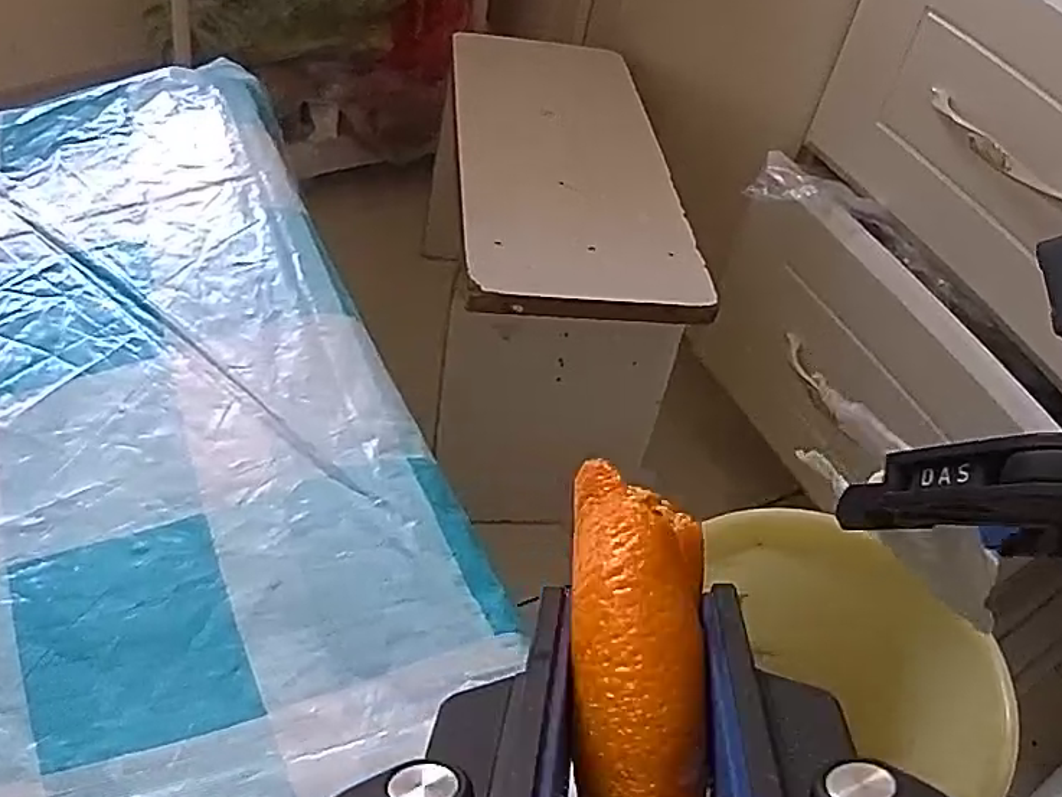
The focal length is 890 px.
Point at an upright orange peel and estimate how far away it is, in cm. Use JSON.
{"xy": [634, 668], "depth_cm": 10.0}
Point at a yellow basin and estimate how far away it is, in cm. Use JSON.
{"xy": [865, 653], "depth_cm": 51.7}
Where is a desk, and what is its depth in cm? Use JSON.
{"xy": [87, 379], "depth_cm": 21.8}
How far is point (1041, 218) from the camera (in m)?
0.514
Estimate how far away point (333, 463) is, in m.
0.220
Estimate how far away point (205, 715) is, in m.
0.168
